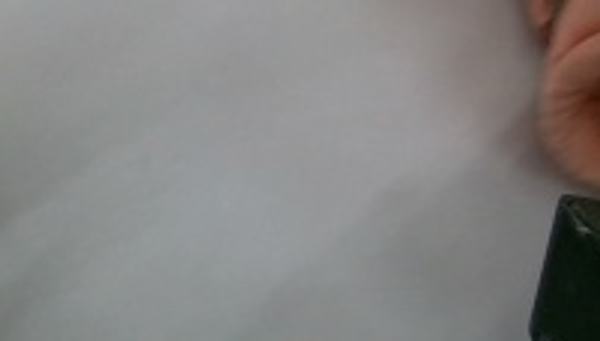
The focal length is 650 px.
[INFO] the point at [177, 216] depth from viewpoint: 0.121 m
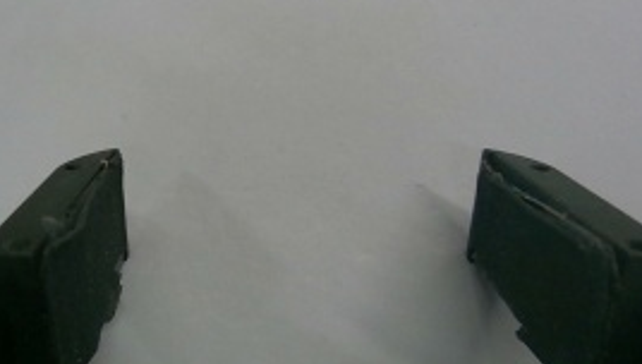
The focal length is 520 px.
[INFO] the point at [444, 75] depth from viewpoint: 0.135 m
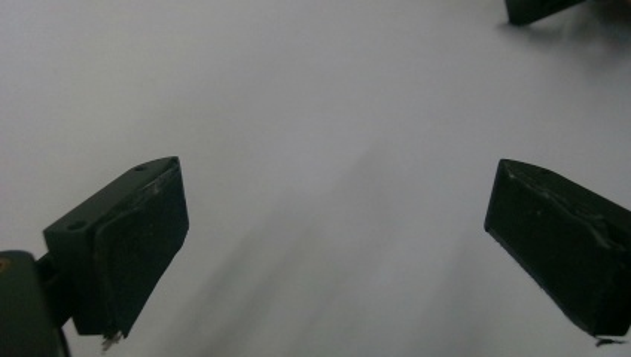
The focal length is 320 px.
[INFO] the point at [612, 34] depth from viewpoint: 0.232 m
